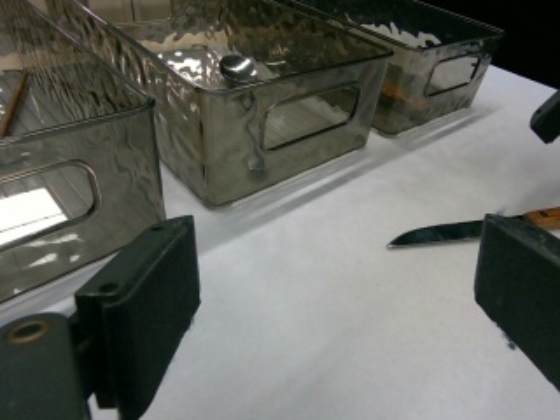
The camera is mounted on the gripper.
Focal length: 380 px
measured depth of the spot at (469, 252) (m): 0.226
depth of the spot at (156, 314) (m): 0.076
farthest of the spot at (249, 284) and the spot at (527, 105): spot at (527, 105)
